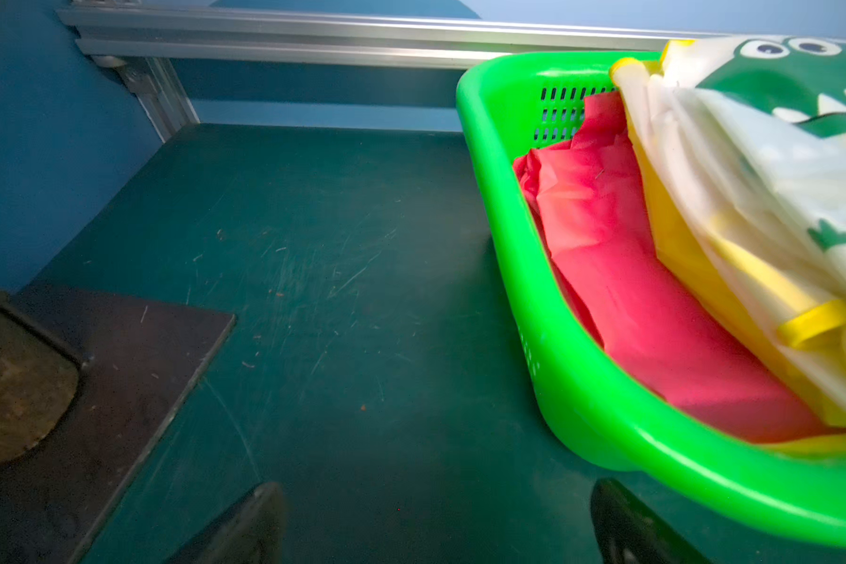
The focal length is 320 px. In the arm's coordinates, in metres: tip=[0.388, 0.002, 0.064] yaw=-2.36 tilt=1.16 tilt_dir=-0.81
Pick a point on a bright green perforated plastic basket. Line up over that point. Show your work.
Bright green perforated plastic basket: pixel (511, 233)
Where the gripper would land: (437, 504)
Offset right in the image ≈ 0.022 m
Offset up in the image ≈ 0.059 m
Image right, in the arm's axes = (cos(yaw), sin(yaw)) = (cos(-2.36), sin(-2.36)) = (-0.710, -0.704)
Image up, in the arm's axes = (-sin(yaw), cos(yaw)) = (0.704, -0.710)
Move = offset right * image right + offset up * image up = 0.022 * (-0.710, -0.704) + 0.059 * (0.704, -0.710) = (0.026, -0.057) m
New position = tip + move = (0.388, 0.002) + (0.026, -0.057) = (0.414, -0.055) m
Length of the move = sqrt(0.026^2 + (-0.057)^2) = 0.063 m
Lined up already (within 0.02 m)? 0.063 >= 0.02, so no
